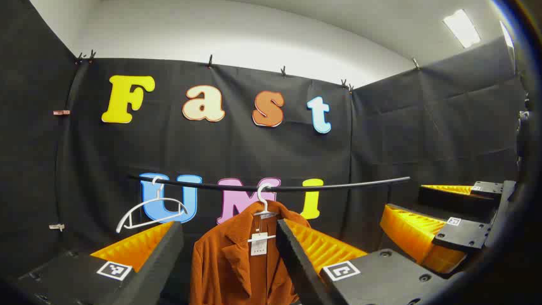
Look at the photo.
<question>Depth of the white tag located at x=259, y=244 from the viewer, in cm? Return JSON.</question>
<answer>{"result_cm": 56.9}</answer>
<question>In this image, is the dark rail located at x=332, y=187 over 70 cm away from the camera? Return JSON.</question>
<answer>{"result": false}</answer>
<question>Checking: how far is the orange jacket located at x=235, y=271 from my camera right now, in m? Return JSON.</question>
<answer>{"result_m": 0.466}</answer>
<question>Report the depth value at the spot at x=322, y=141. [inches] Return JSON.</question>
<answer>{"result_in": 51.7}</answer>
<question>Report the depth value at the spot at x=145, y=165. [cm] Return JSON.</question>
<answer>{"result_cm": 87.5}</answer>
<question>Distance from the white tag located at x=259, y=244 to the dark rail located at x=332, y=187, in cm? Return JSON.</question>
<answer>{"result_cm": 28.8}</answer>
